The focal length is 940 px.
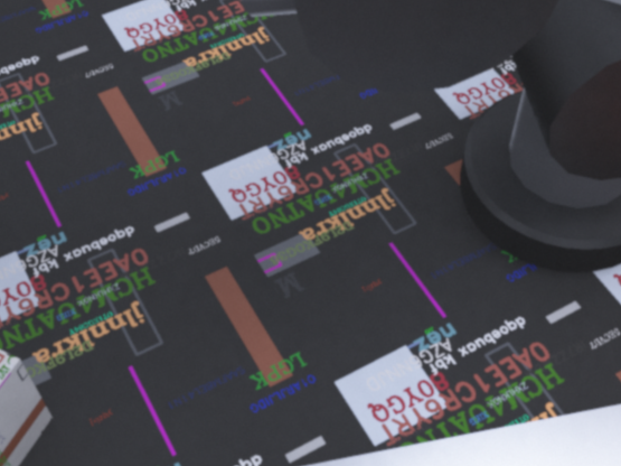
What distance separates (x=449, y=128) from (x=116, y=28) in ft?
0.923

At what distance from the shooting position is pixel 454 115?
2.322 feet

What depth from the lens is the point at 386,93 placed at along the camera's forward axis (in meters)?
0.722

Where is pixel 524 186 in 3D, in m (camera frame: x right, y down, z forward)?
(0.142, -0.031, 0.623)

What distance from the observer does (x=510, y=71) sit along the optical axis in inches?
28.92

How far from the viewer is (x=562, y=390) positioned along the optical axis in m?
0.575

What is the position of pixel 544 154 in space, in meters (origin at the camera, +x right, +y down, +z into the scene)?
(0.146, -0.049, 0.589)

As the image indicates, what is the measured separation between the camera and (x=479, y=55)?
40.1 cm

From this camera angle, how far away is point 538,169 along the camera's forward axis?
60.2 centimetres

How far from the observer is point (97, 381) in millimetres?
582

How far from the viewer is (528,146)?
60.0cm

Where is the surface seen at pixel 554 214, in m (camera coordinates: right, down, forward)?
(0.158, -0.012, 0.610)

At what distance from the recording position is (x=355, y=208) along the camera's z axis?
65.8 centimetres
